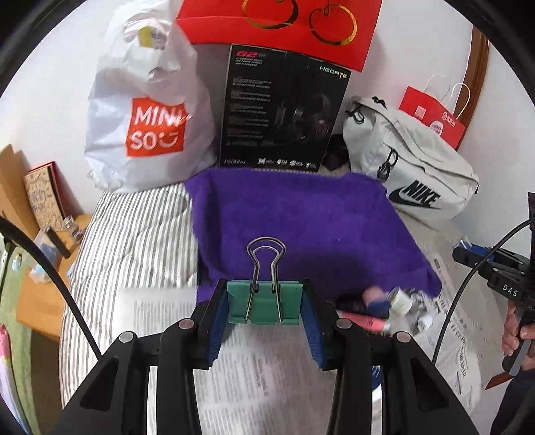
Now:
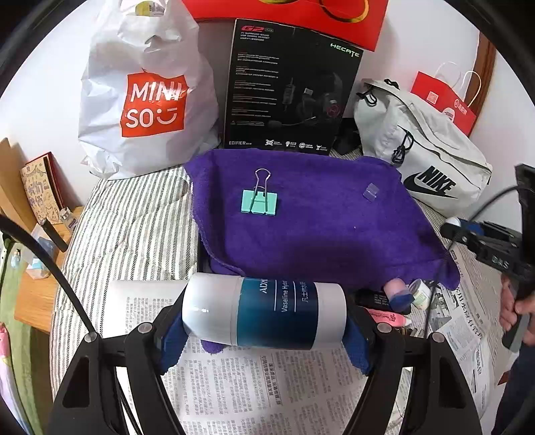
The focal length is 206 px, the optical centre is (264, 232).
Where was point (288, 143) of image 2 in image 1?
[279, 161]
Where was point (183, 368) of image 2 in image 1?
hidden
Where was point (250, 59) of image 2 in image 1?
[244, 83]
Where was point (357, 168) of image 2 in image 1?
[343, 185]
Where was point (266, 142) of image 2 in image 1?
[259, 161]
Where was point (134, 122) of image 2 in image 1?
[139, 144]
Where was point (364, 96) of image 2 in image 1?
[353, 114]
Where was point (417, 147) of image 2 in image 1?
[402, 162]
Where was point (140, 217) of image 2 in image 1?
[145, 230]
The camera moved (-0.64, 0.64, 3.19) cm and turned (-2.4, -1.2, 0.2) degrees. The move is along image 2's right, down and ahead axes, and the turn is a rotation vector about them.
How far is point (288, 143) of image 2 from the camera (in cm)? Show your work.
Match in image 1: (279, 161)
Lens distortion: too large to triangulate
Depth by eye ≈ 35.1 cm
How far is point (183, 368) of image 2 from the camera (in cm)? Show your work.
Match in image 1: hidden, so can't triangulate
Depth by eye ≈ 13.6 cm
